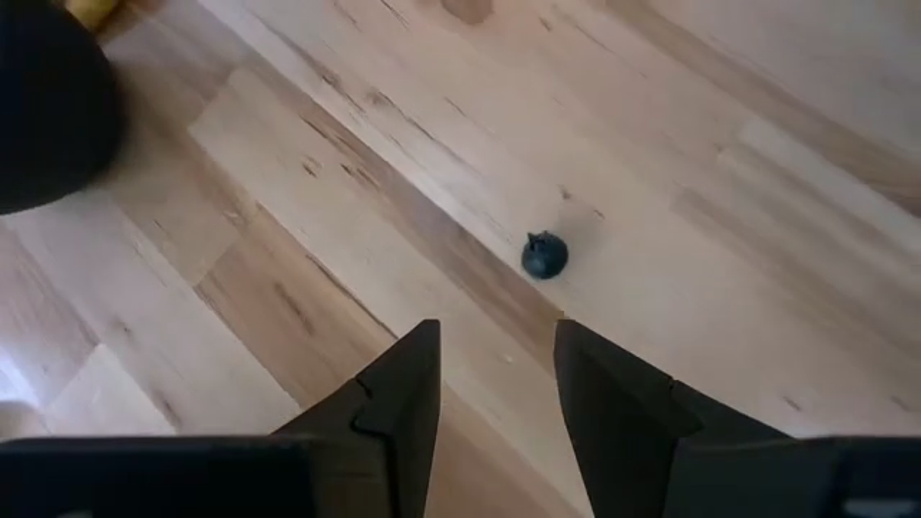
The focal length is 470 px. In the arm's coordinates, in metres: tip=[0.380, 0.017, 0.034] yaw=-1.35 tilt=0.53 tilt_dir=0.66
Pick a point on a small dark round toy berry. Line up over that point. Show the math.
Small dark round toy berry: at (544, 256)
Spot straight below the gripper: (529, 337)
Gap right in the image ~ 0.007 m
Gap up in the image ~ 0.025 m
Image right, in the arm's axes = (cos(yaw), sin(yaw)) = (cos(-1.35), sin(-1.35)) = (0.219, -0.976)
Image up, in the arm's axes = (-sin(yaw), cos(yaw)) = (0.976, 0.219)
Move = gap right * image right + gap up * image up = 0.007 * (0.219, -0.976) + 0.025 * (0.976, 0.219) = (0.026, -0.001) m
New position = tip + move = (0.380, 0.017) + (0.026, -0.001) = (0.406, 0.016) m
Length of the move = sqrt(0.026**2 + (-0.001)**2) = 0.026 m
Lined up before moving (within 0.02 m)? 0.026 >= 0.02, so no
